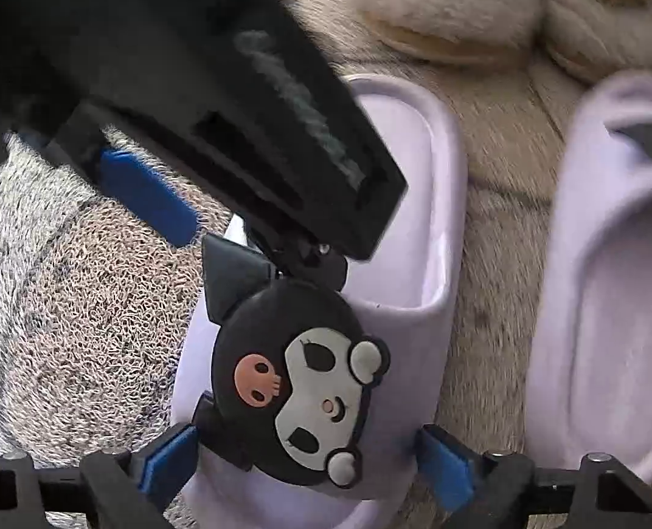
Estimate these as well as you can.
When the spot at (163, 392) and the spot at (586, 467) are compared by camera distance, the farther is the spot at (163, 392).
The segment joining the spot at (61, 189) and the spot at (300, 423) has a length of 218 mm.
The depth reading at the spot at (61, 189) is 243 mm.
